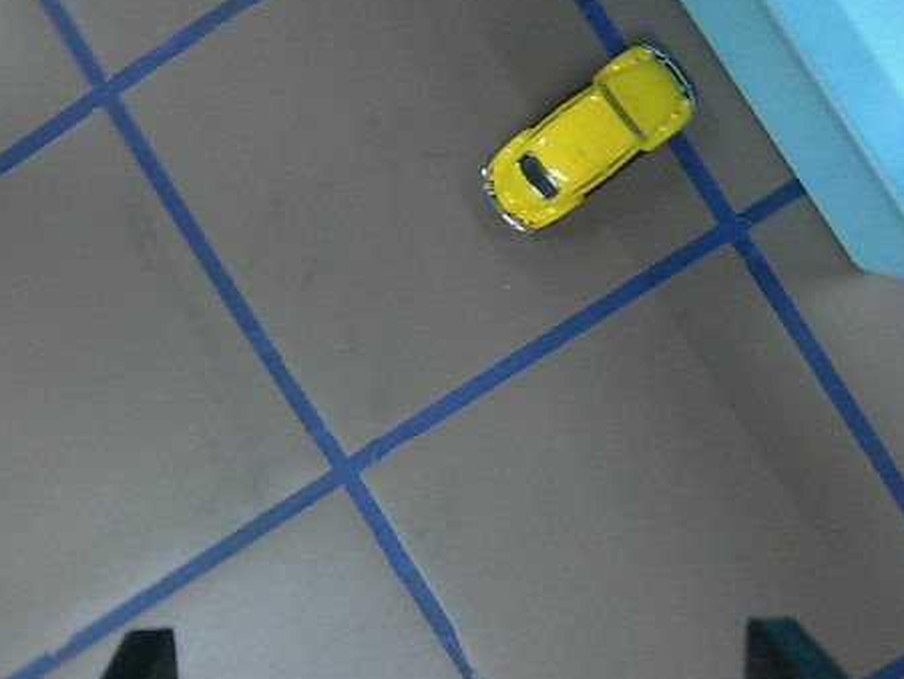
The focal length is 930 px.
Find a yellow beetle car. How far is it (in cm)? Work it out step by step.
Position in the image: (637, 101)
Edge pixels: (497, 206), (680, 69)
Apparent span = √((680 − 497)² + (206 − 69)²) = 229 px
Physical span ≈ 11.6 cm
Depth = focal length × physical span ÷ apparent span = 930 × 11.6 ÷ 229 = 47.1 cm
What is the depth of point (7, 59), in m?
0.502
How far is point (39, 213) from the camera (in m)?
0.503
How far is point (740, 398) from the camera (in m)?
0.485
